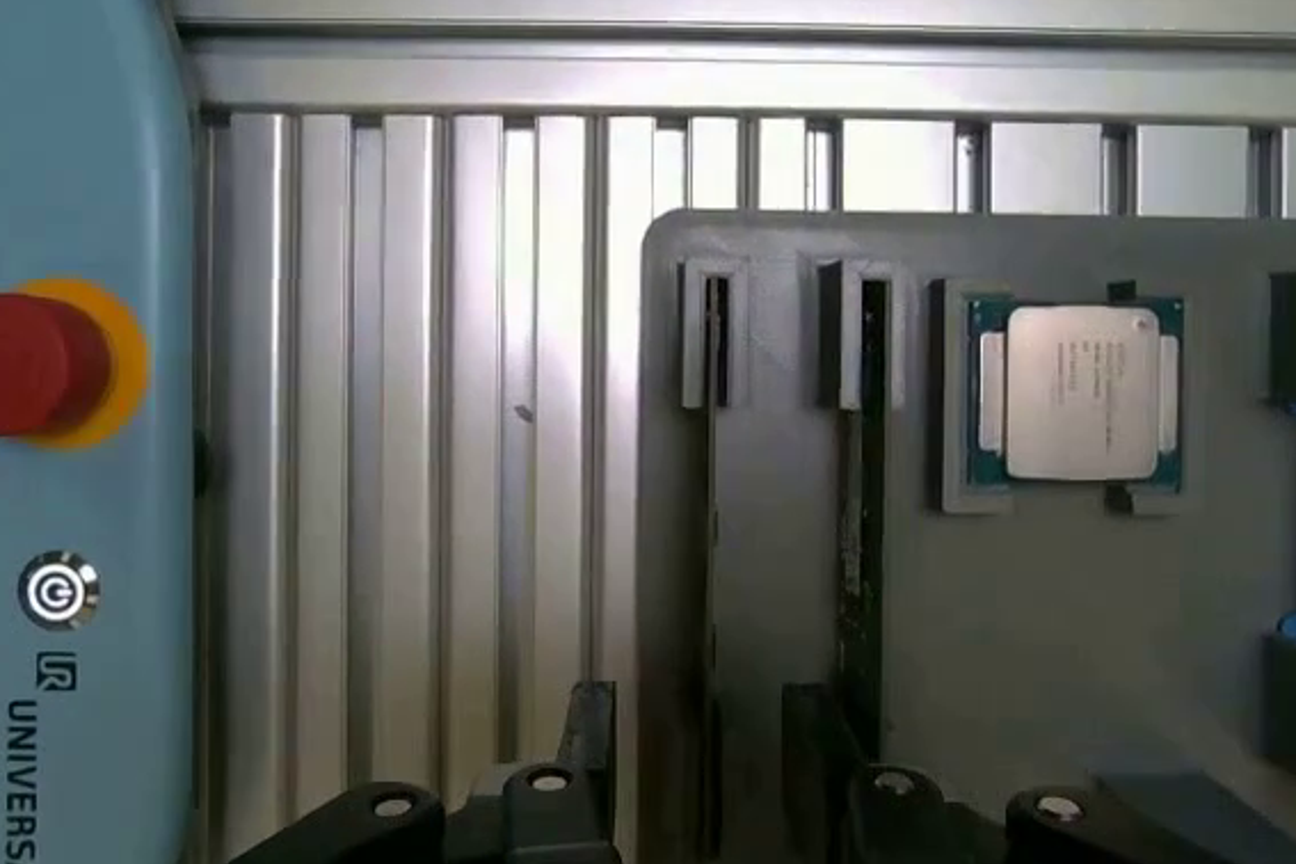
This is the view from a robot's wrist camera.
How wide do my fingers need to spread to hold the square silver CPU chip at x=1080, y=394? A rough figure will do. roughly 0.04 m
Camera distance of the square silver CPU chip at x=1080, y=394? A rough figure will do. roughly 0.22 m
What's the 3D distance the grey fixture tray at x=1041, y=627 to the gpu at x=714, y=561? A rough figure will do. roughly 0.09 m
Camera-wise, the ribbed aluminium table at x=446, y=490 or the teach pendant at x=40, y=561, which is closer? the teach pendant
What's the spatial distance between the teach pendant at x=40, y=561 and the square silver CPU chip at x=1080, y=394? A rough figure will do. roughly 0.24 m
